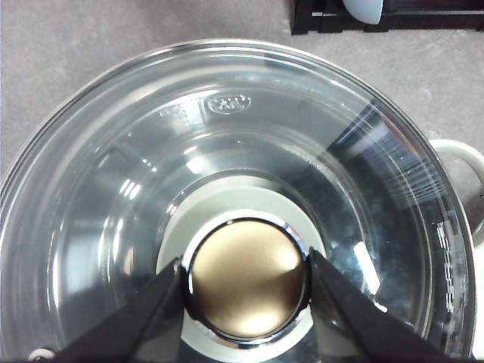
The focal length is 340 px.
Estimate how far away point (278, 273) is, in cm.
11.2
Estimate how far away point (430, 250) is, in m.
0.185
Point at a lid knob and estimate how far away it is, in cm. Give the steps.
Location: (247, 279)
Edge pixels: (238, 210), (252, 346)
Size in pixels = sqrt((252 - 238)^2 + (346 - 210)^2) = 137 px
Physical size: about 4.4 cm
Depth = focal length * physical size / size in pixels = 340 * 4.4 / 137 = 10.9 cm
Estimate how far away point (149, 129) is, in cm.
19.2
